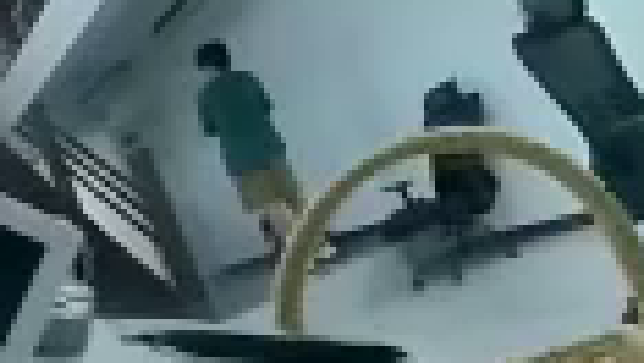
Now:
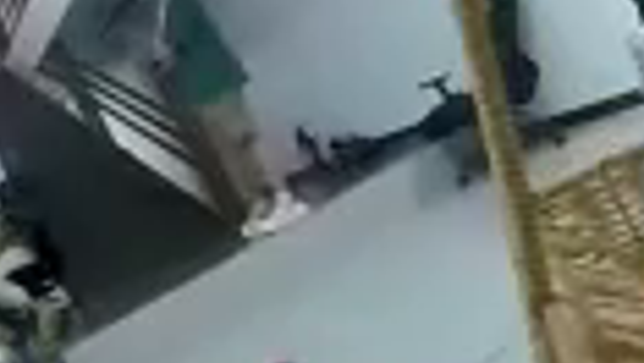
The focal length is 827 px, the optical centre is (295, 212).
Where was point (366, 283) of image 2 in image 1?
out of view
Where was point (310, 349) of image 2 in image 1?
out of view
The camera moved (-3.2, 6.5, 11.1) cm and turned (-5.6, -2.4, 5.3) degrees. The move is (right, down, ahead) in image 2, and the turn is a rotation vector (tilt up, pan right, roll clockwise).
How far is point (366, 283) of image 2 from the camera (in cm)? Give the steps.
Match in image 1: out of view, so can't triangulate
Depth by eye ≈ 346.0 cm
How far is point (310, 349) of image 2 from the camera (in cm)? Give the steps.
Match in image 1: out of view, so can't triangulate
Depth by eye ≈ 287.0 cm
